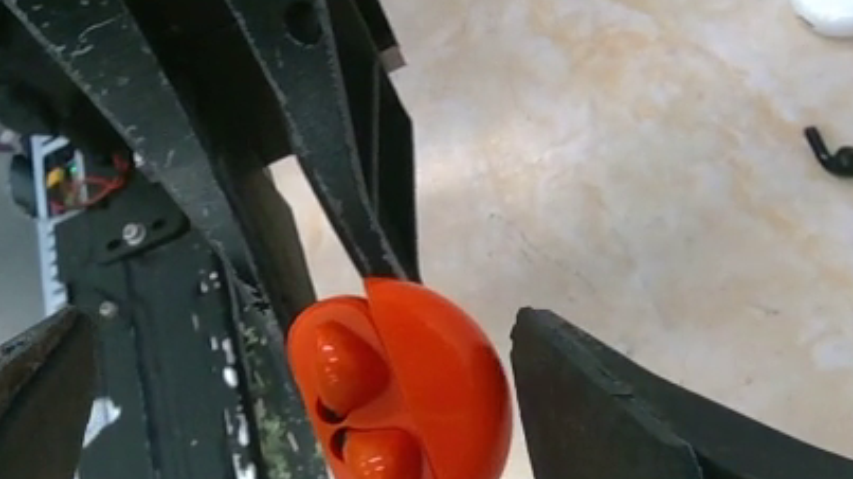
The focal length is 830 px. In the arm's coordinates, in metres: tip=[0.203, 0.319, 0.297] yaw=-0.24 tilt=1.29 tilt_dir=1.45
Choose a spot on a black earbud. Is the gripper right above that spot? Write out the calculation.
Black earbud: at (849, 162)
Spot straight below the gripper: (330, 338)
Offset right in the image ≈ 0.151 m
Offset up in the image ≈ 0.124 m
Image right, in the arm's axes = (cos(yaw), sin(yaw)) = (cos(-0.24), sin(-0.24)) = (0.971, -0.238)
Image up, in the arm's axes = (-sin(yaw), cos(yaw)) = (0.238, 0.971)
Move = offset right × image right + offset up × image up = 0.151 × (0.971, -0.238) + 0.124 × (0.238, 0.971) = (0.176, 0.084) m
Goal = tip + move = (0.203, 0.319) + (0.176, 0.084) = (0.379, 0.403) m
Distance to move = √(0.176² + 0.084²) = 0.195 m
Lined up (within 0.02 m)? 0.195 ≥ 0.02, so no
